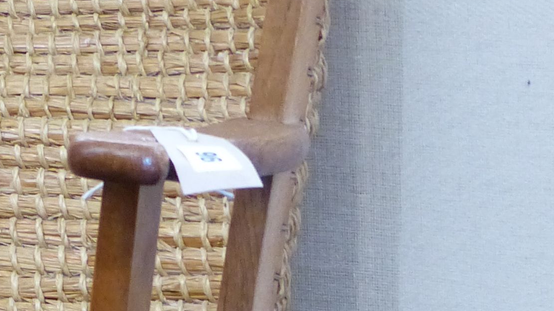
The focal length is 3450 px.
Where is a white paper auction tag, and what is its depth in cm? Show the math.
Pixel: (204, 161)
Opposite edges: (135, 129), (262, 187)
Size in pixels = √((262 - 135)² + (187 - 129)²) = 140 px
Physical size ≈ 6.3 cm
Depth = focal length · physical size / size in pixels = 3450 · 6.3 / 140 = 155.2 cm
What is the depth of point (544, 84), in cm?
193.3
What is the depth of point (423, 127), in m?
1.961
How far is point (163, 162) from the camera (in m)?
1.522
